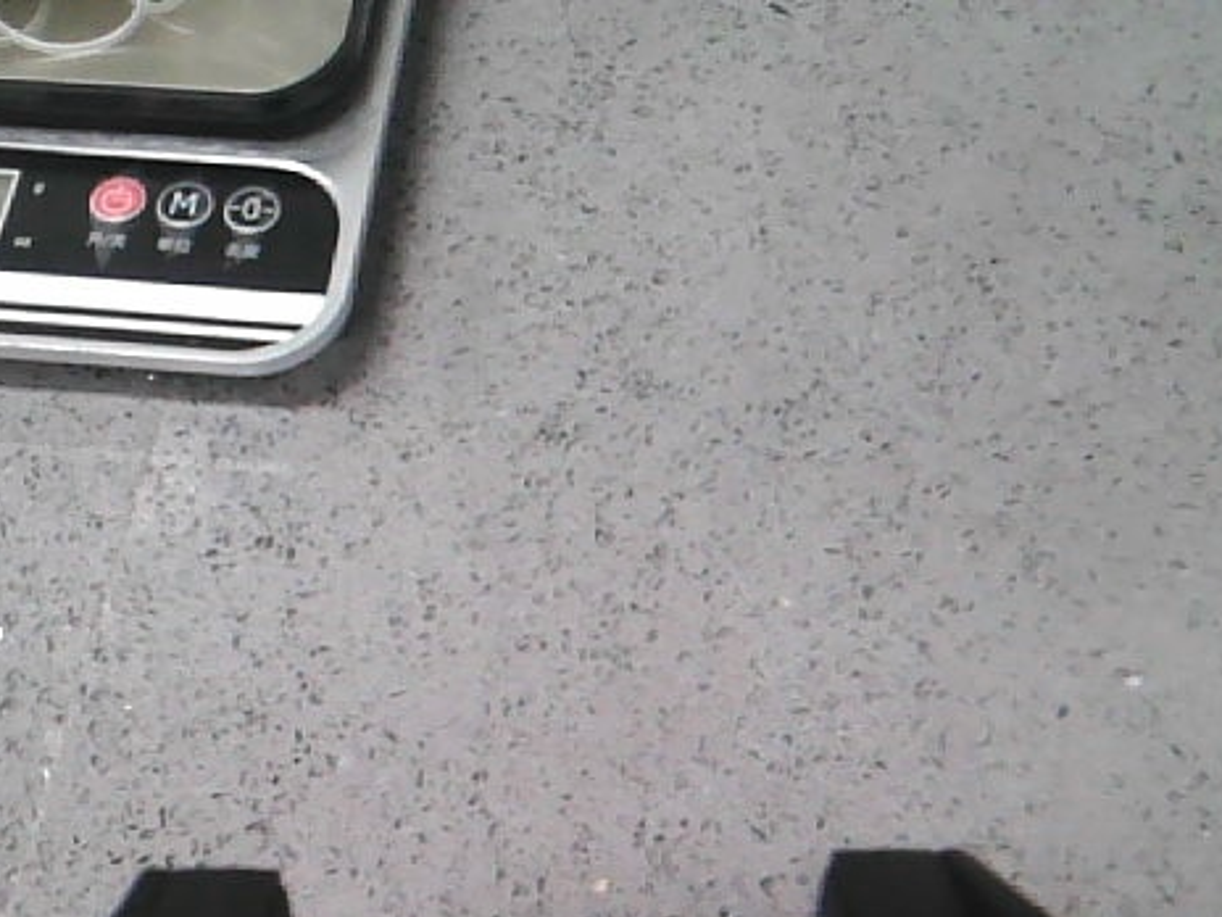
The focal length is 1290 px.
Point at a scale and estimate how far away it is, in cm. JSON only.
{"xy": [148, 204], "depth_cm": 27.9}
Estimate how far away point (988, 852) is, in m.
0.236
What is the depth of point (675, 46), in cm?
32.5
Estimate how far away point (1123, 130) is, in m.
0.308
